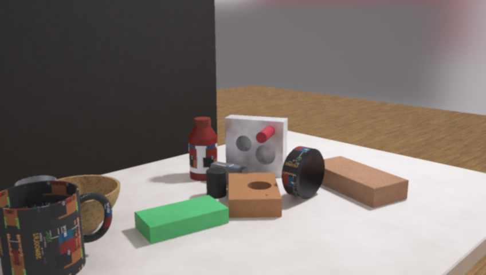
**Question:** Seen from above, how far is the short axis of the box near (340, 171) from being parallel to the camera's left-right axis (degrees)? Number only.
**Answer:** 30

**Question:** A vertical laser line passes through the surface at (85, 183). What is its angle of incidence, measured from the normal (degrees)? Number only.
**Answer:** 71

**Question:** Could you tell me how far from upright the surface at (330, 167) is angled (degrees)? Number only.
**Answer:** 88

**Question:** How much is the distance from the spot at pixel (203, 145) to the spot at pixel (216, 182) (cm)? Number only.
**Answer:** 10.0

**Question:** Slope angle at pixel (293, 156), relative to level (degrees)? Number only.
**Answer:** 38

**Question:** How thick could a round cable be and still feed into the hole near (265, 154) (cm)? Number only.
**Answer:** 3.9

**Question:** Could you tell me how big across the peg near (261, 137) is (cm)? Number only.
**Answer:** 2.0

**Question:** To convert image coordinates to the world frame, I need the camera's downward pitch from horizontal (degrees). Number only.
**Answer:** 14

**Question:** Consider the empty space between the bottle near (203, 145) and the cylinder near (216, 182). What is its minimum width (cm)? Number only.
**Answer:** 5.8

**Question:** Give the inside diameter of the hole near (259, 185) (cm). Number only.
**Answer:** 3.9

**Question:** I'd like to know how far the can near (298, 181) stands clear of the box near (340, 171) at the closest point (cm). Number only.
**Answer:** 1.9

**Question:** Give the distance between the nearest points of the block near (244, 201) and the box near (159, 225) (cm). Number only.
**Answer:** 0.9

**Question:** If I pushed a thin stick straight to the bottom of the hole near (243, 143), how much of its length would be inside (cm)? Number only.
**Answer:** 2.7

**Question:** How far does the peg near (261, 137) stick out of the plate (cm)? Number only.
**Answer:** 5.4

